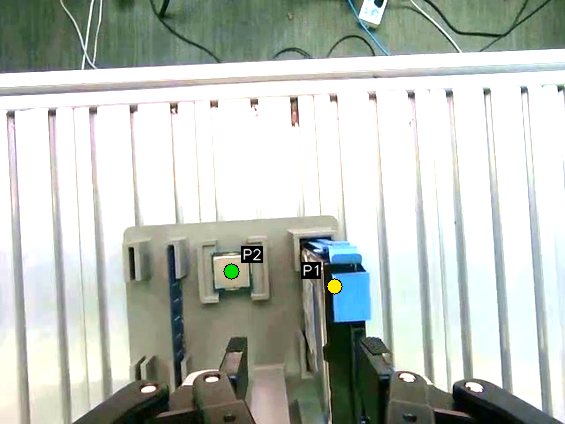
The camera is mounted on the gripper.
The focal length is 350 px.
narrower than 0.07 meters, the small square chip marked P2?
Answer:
yes
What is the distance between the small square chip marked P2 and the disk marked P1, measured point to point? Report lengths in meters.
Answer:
0.157 meters
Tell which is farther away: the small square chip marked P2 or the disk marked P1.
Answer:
the small square chip
